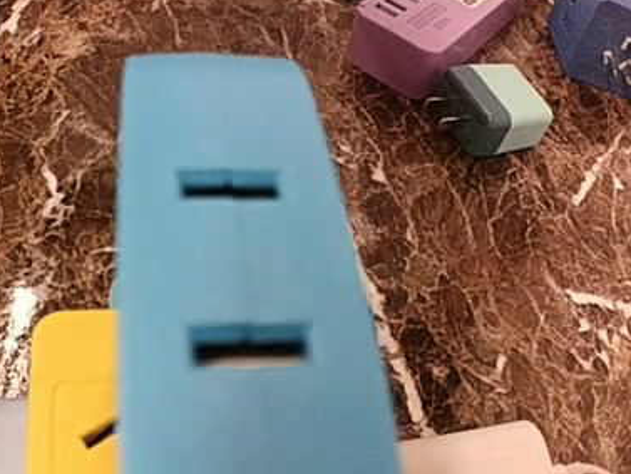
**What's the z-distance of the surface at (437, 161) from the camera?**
~0.260 meters

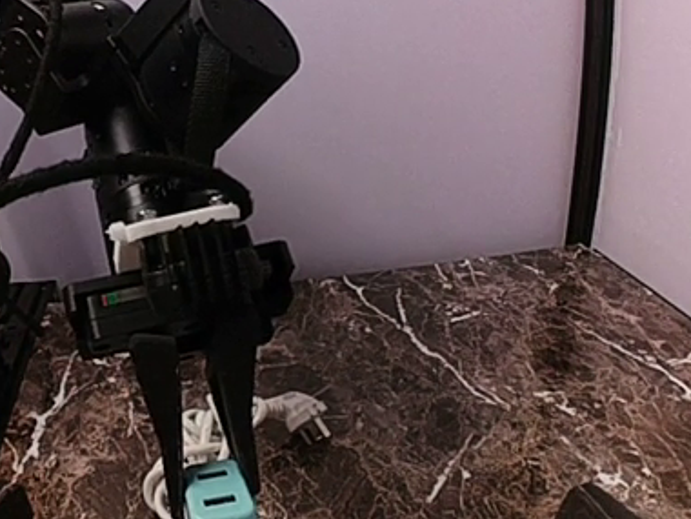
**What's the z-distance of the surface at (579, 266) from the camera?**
~0.768 meters

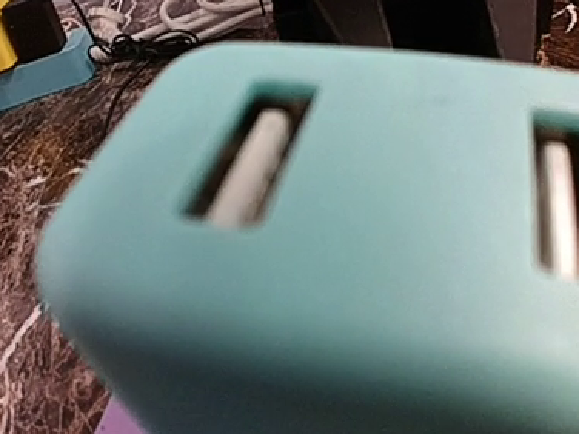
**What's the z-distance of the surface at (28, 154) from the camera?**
~0.317 meters

